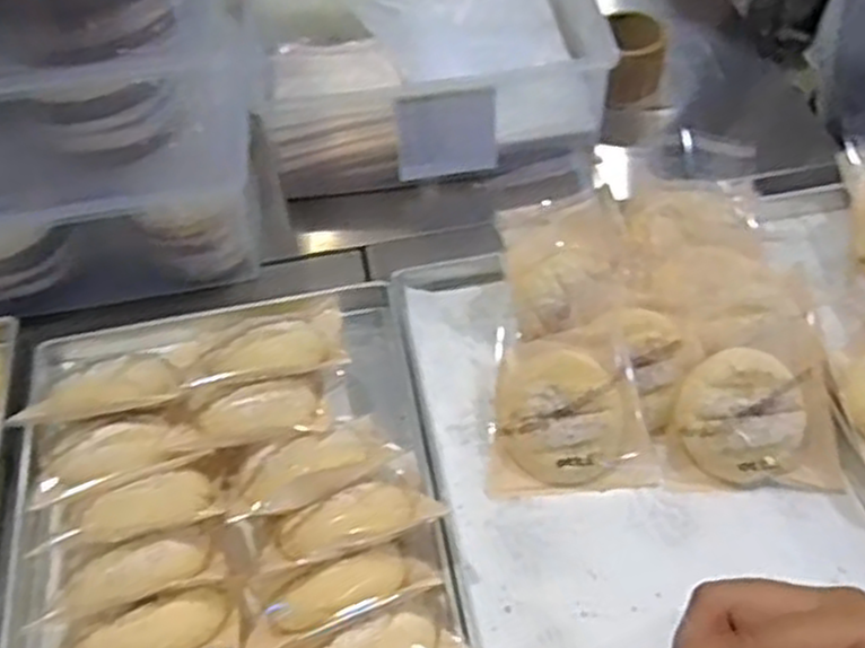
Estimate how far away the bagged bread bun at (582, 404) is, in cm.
70.9
